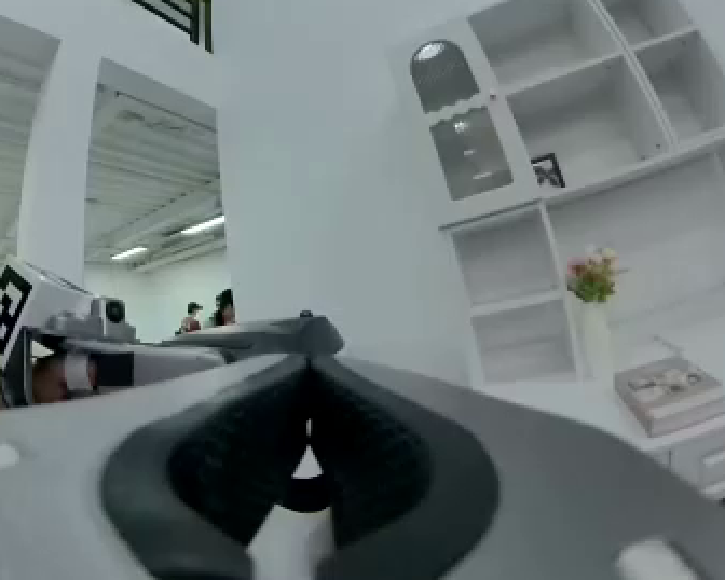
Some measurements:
The small door at (462, 130) is at a depth of 0.88 m.
Of point (175, 119) and point (301, 24), the more remote from the camera is point (175, 119).
The estimated distance from point (493, 65) to the small door at (462, 130) is 0.44 m.
The camera sees point (456, 315) at a depth of 1.22 m.
The camera's distance to point (493, 65) is greater than its distance to point (20, 279) by 0.86 m.
